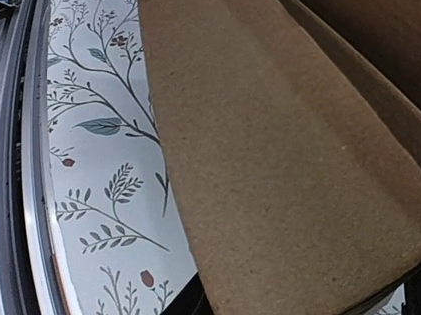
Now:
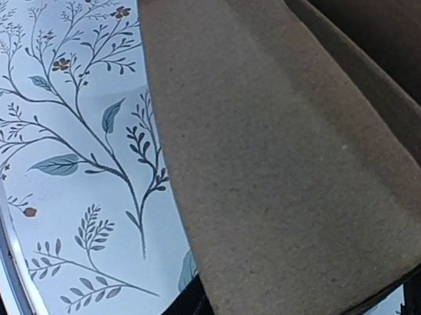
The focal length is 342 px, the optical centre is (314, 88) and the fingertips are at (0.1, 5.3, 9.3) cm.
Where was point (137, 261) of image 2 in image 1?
[156, 217]
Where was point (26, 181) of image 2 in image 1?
[70, 136]
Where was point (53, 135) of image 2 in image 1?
[102, 100]
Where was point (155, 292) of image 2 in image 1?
[166, 247]
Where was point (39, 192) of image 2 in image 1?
[80, 147]
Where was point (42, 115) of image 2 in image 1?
[95, 82]
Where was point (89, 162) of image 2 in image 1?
[131, 126]
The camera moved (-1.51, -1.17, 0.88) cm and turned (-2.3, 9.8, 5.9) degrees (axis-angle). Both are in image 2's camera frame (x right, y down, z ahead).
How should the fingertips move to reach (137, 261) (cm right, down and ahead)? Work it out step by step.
In image 1: (156, 217)
Lens distortion: too large to triangulate
Depth by eye ≈ 12.7 cm
Right of the camera ≈ -8.0 cm
Down from the camera ≈ 7.8 cm
From the fingertips = (right, down, depth) - fingertips = (-8.0, 7.8, 12.7) - (0.1, 5.3, 9.3) = (-8.1, 2.5, 3.4) cm
If I closed now, would that point be between the fingertips? no
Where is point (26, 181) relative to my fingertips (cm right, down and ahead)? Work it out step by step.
In image 1: (70, 136)
Lens distortion: too large to triangulate
Depth by eye ≈ 13.8 cm
Right of the camera ≈ -16.0 cm
Down from the camera ≈ 5.2 cm
From the fingertips = (right, down, depth) - fingertips = (-16.0, 5.2, 13.8) - (0.1, 5.3, 9.3) = (-16.1, -0.1, 4.5) cm
If I closed now, would that point be between the fingertips? no
